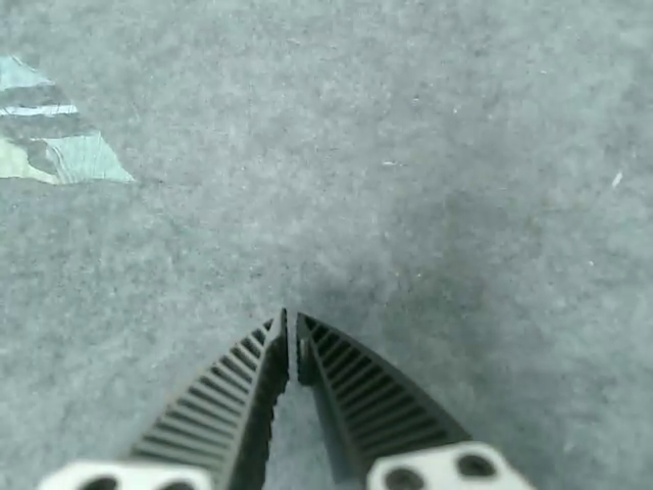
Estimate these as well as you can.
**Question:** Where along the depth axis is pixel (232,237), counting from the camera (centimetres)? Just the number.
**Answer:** 15.6

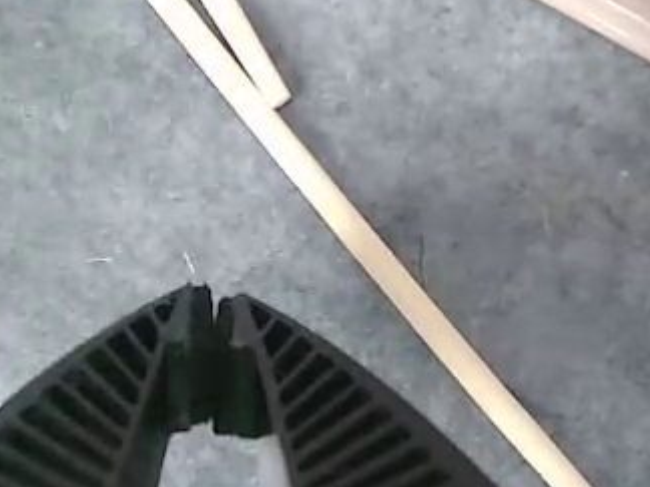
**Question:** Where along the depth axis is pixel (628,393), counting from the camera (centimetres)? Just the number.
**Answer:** 17.0

